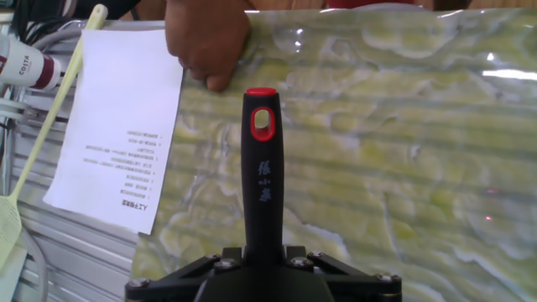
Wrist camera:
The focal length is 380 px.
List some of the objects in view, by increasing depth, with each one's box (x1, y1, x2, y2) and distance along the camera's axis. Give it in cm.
- white paper sheet: [44, 30, 183, 234]; 59.2 cm
- white paper sheet: [0, 245, 27, 302]; 64.6 cm

